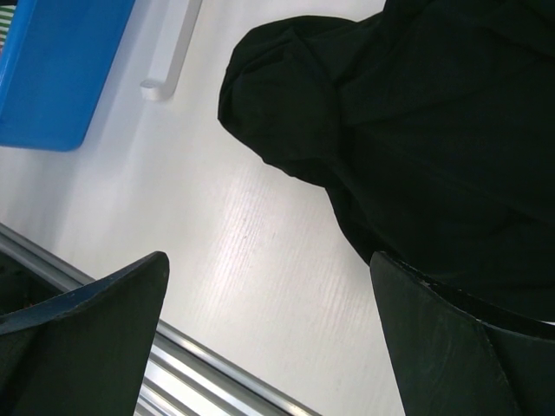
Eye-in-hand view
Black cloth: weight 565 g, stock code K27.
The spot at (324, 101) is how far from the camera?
283 millimetres
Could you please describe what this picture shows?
A gripper's two dark fingers reach over a pale surface with a crumpled black cloth on the right, part of a blue plastic item and a white bar at the upper left, and metal rails along the lower left.
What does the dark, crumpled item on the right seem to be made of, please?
It seems to be made of fabric.
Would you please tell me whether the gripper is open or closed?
The gripper is open.
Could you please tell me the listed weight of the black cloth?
The listed weight of the black cloth is 565 g.
